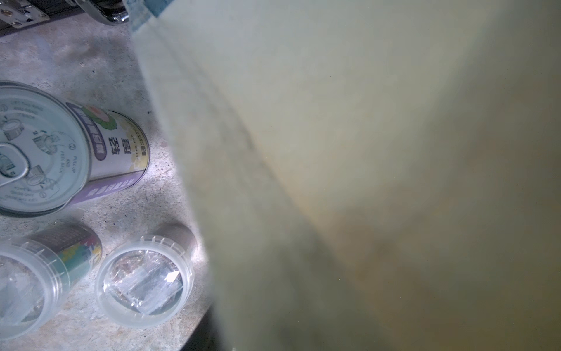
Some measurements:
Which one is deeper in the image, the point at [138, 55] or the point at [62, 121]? the point at [138, 55]
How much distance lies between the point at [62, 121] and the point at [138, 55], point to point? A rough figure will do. around 10 centimeters
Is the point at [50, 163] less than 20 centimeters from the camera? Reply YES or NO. YES
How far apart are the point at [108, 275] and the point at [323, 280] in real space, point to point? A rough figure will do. around 17 centimeters
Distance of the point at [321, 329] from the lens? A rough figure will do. around 12 centimeters
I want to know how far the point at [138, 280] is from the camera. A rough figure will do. around 16 centimeters
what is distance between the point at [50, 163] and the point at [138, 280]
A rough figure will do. around 10 centimeters
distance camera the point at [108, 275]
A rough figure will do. around 15 centimeters
